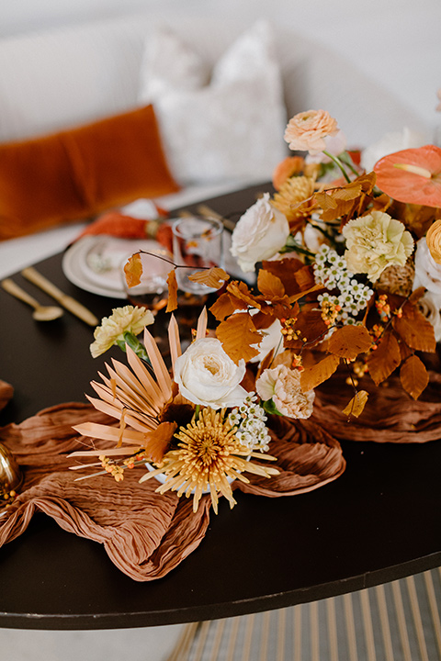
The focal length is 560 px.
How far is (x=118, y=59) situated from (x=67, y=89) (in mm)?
250

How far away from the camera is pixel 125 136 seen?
1.96 metres

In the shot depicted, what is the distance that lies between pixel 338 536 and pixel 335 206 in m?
0.38

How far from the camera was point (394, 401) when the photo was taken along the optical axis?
2.73ft

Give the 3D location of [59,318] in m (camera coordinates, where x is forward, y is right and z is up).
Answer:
(1.03, -0.30, 0.02)

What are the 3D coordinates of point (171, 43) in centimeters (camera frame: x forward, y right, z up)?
(210, -18, 108)

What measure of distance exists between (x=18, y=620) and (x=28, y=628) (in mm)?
15

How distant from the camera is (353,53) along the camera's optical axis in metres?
2.58

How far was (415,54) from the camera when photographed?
238cm

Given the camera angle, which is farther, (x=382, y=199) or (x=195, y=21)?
(x=195, y=21)

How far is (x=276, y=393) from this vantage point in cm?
64

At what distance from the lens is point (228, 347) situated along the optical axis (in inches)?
23.2

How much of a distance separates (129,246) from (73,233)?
74cm

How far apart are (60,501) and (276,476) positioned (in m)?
0.27

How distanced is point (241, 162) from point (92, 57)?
69 centimetres

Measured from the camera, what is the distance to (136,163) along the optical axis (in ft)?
6.50

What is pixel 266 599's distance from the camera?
594mm

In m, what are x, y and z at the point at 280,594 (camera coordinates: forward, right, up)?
(0.60, 0.06, -0.28)

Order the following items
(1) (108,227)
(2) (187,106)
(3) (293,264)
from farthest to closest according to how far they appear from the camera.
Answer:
(2) (187,106), (1) (108,227), (3) (293,264)

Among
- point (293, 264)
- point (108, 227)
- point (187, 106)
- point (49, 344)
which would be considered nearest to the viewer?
point (293, 264)

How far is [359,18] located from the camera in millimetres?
2477

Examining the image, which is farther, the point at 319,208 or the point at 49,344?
the point at 49,344

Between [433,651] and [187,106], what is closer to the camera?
[433,651]
